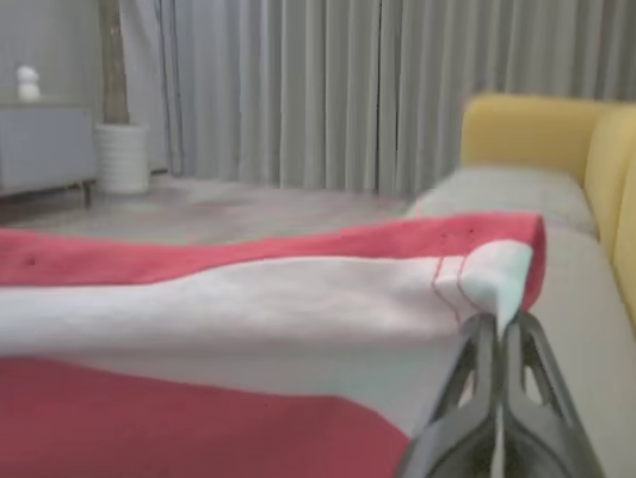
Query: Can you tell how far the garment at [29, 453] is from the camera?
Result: Depth: 0.18 metres.
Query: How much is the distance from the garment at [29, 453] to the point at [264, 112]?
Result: I get 3.80 metres.
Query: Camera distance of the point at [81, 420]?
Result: That's 0.17 metres.
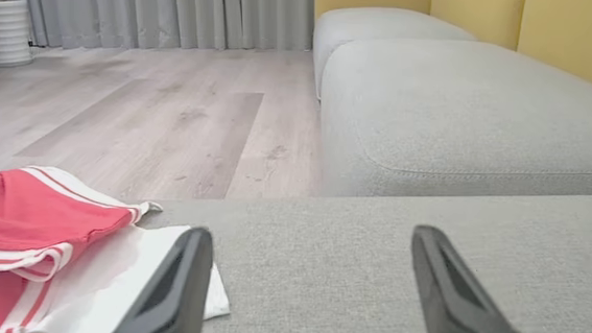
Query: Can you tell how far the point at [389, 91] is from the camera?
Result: Depth: 0.94 metres.
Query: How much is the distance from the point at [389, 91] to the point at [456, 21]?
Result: I get 1.48 metres.
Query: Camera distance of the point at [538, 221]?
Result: That's 0.41 metres.
